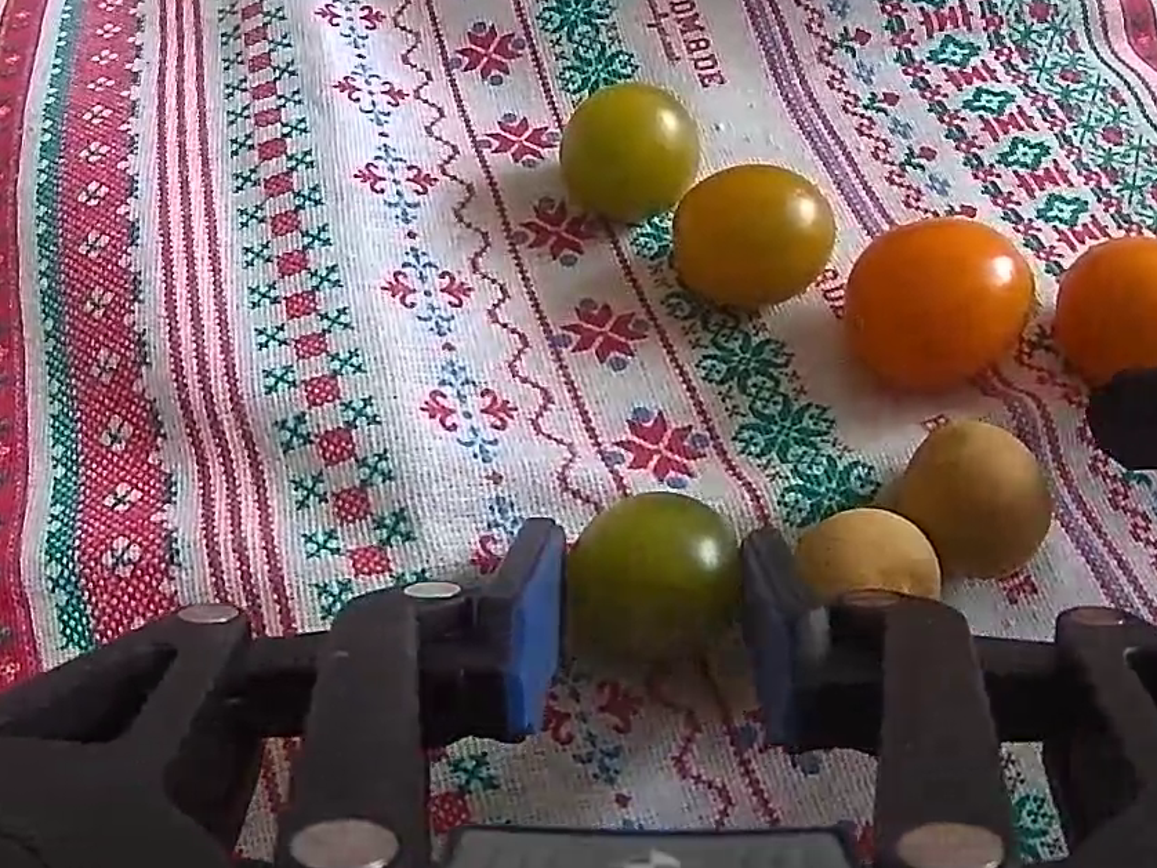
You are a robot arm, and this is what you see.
the green tomato at (630, 141) depth: 204 mm.
the green tomato at (630, 141) width across: 28 mm.
depth reading for the patterned cloth at (94, 242): 191 mm.
